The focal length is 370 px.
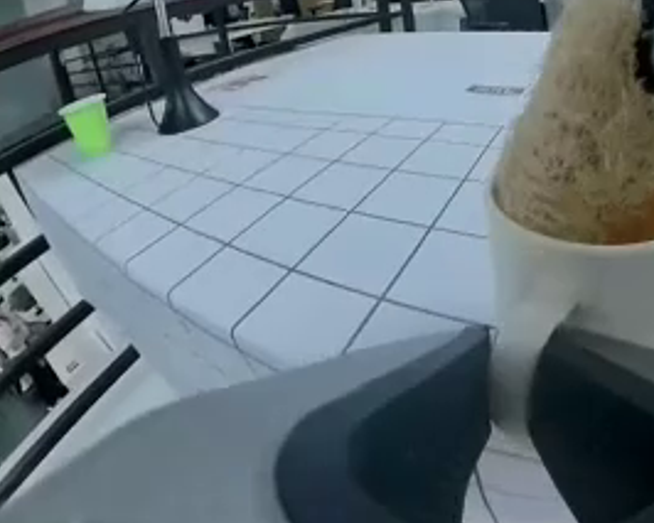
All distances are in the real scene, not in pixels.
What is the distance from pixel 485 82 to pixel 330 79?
0.282m

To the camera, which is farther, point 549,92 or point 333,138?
point 333,138

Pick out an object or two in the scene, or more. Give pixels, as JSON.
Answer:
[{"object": "round white cup", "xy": [633, 276]}]

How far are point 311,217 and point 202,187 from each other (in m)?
0.139

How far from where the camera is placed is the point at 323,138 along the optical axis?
1.357ft

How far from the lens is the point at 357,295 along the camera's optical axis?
0.729ft

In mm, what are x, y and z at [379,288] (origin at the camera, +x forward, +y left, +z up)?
(222, -29, -16)

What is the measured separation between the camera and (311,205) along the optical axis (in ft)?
1.016

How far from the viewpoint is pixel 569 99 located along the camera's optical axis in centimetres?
7.6

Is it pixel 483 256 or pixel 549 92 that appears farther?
pixel 483 256

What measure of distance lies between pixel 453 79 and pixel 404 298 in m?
0.431

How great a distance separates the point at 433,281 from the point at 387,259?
0.037m

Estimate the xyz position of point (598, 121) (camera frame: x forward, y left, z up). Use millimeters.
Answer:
(75, -70, 35)

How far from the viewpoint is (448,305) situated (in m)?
0.198

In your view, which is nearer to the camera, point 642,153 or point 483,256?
point 642,153

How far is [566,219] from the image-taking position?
3.72 inches

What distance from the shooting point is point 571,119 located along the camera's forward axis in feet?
0.258

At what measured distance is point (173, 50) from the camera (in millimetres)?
502
